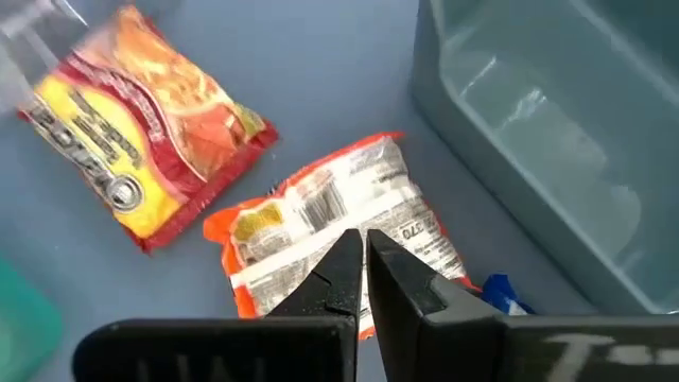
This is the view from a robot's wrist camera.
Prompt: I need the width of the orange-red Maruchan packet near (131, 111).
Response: 131 mm

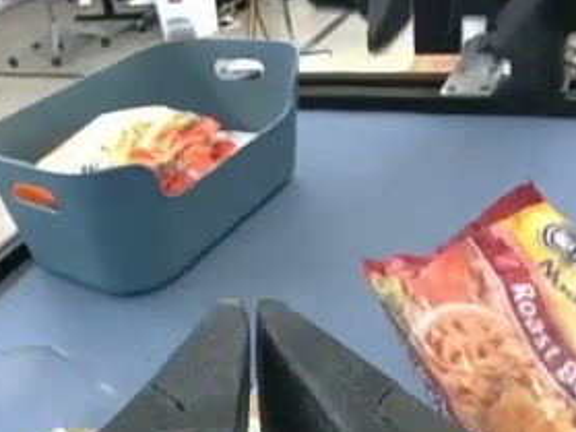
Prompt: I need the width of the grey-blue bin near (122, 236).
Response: 278 mm

